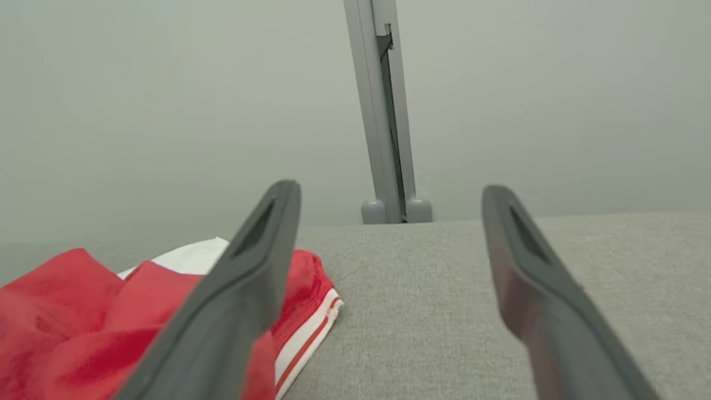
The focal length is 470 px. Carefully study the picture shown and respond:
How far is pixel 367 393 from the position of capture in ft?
0.811

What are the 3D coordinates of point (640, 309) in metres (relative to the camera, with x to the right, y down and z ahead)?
(0.171, 0.066, 0.267)

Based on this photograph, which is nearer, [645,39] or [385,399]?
[385,399]

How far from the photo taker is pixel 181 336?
0.070 metres

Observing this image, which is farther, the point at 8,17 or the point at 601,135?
the point at 8,17

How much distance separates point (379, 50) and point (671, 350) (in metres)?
0.493

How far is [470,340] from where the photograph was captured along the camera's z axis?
10.56 inches

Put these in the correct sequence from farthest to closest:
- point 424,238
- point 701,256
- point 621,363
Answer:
point 424,238, point 701,256, point 621,363

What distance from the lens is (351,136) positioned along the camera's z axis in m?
0.672

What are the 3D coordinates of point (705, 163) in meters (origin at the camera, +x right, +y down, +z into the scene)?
(0.476, -0.049, 0.582)

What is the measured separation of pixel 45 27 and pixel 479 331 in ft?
2.445

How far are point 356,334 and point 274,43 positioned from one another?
46.3 centimetres

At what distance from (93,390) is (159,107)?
24.56 inches

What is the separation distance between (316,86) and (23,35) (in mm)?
451

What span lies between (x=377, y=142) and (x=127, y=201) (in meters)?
0.448

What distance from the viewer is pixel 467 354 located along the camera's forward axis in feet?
0.851

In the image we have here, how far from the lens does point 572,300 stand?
0.073 m

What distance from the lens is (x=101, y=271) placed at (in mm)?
250

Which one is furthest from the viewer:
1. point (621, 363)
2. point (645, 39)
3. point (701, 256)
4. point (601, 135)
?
point (601, 135)

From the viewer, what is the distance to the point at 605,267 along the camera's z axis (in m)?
0.311

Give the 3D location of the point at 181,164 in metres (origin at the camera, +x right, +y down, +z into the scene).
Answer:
(-0.275, -0.058, 0.754)

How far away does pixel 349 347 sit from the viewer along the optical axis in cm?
27.9

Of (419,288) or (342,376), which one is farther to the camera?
(419,288)
